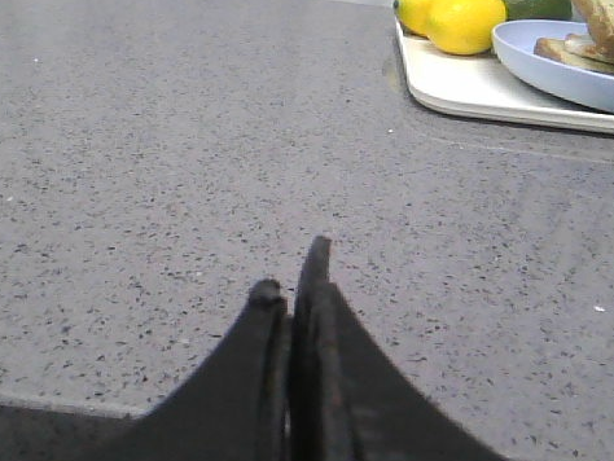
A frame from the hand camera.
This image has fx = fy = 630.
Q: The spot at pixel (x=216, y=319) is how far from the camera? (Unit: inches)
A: 9.0in
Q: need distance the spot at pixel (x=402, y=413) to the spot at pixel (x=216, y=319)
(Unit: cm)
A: 15.8cm
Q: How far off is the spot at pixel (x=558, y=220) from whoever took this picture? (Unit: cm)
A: 32.0cm
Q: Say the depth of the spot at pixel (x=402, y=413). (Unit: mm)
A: 78mm
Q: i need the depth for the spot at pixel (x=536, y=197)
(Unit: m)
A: 0.340m
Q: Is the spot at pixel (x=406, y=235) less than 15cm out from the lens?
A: no
